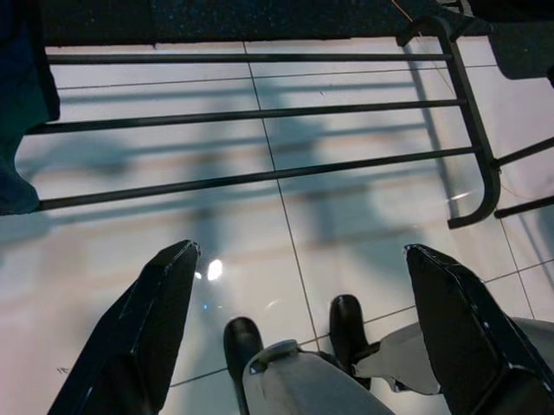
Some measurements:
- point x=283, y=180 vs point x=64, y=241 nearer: point x=64, y=241
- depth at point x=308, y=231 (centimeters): 70.6
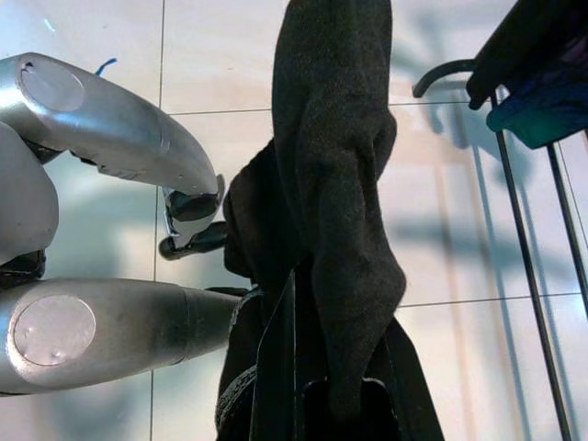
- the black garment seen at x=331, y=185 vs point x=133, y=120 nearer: black garment seen at x=331, y=185
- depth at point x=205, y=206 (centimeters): 55.8
